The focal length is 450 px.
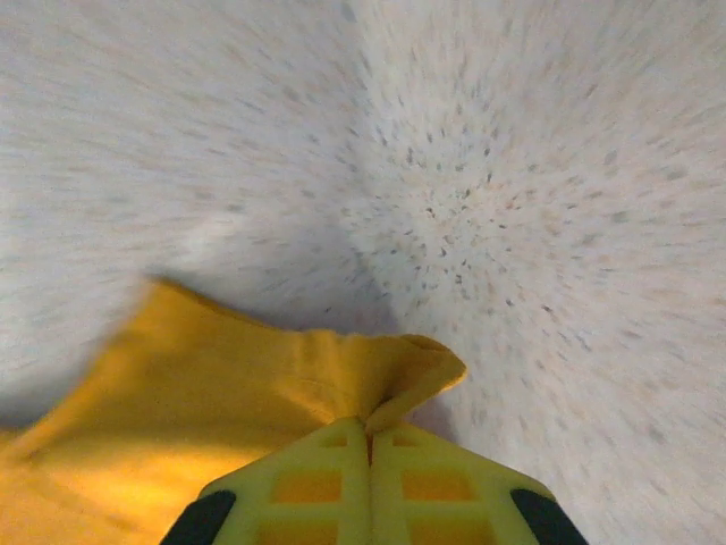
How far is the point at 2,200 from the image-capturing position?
190 millimetres

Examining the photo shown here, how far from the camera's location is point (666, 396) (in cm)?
17.9

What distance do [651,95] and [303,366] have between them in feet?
0.578

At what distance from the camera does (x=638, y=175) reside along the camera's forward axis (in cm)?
17.6

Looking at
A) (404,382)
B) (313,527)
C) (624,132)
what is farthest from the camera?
(624,132)

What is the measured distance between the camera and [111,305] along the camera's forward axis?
190 mm

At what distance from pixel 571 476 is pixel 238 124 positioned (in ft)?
0.658

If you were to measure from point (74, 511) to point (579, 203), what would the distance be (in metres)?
0.243

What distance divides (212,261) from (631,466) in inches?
7.59

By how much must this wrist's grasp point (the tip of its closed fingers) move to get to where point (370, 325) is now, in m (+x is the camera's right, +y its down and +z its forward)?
(0.001, -0.015, 0.091)

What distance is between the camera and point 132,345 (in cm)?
18.8

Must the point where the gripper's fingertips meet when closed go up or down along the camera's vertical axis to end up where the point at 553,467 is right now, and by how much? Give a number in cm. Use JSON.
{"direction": "down", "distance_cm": 4.4}

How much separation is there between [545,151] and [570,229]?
0.033 metres

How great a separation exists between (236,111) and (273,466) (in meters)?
0.155

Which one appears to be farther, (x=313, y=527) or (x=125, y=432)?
(x=125, y=432)

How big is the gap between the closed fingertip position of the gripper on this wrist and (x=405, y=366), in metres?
0.023

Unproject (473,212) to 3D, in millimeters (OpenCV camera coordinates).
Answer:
(44, -26, 180)

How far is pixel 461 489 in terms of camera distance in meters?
0.069

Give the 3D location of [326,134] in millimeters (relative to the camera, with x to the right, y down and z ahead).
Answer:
(-16, -58, 182)

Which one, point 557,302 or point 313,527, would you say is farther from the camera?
point 557,302

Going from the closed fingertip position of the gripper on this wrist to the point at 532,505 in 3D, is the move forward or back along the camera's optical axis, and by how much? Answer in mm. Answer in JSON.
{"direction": "back", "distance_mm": 34}

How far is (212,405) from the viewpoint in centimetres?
18.3

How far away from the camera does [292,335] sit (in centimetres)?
18.2

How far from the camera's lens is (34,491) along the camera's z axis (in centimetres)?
18.5

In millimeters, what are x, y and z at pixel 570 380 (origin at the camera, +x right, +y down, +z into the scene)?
(84, 42, 181)

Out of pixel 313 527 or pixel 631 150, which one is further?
pixel 631 150

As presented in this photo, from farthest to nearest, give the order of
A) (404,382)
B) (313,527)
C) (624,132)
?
(624,132)
(404,382)
(313,527)
